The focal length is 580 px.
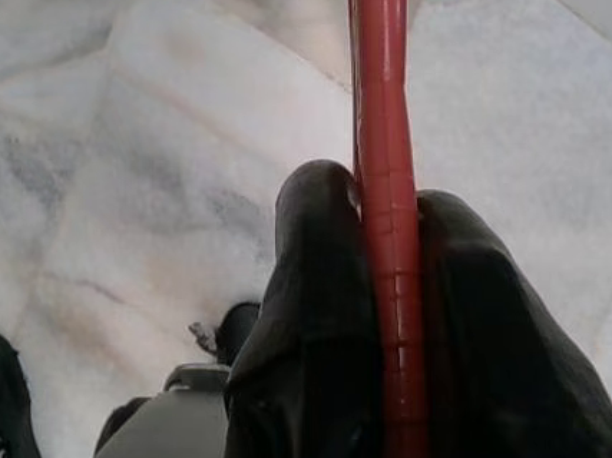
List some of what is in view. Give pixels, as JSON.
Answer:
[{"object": "red hanger", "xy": [380, 105]}]

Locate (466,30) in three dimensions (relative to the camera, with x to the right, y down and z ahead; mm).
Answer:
(176, -217, 634)

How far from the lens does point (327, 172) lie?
3.44 inches

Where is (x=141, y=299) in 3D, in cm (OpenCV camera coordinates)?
(-17.6, 7.6, 62.2)

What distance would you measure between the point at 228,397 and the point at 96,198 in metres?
0.608

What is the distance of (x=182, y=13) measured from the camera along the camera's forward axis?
0.631 m

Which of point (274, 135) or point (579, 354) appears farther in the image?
point (274, 135)

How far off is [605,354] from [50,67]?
68.1cm

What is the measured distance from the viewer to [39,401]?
619 millimetres

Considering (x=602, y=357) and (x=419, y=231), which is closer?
(x=419, y=231)

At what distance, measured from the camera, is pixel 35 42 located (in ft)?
2.068

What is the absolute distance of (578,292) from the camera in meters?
0.633

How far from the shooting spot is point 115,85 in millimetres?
629

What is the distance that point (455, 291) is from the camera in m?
0.065

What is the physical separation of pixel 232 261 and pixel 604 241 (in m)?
0.404

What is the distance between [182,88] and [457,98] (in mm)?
299

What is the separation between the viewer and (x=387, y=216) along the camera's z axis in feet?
0.245

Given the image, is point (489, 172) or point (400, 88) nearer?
point (400, 88)
